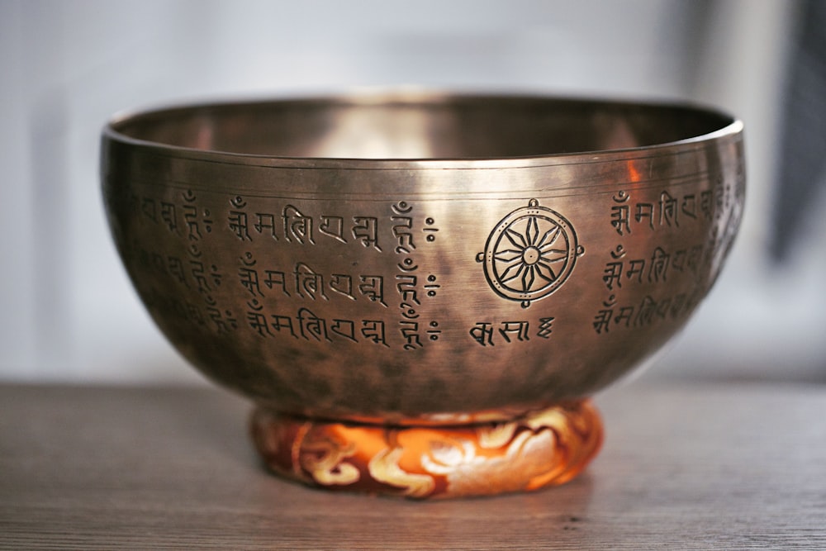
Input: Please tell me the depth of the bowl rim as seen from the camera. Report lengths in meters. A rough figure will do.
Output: 0.40
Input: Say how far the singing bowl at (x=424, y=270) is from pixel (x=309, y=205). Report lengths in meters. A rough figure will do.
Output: 0.04
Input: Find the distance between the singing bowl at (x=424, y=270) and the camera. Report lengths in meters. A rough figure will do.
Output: 0.41
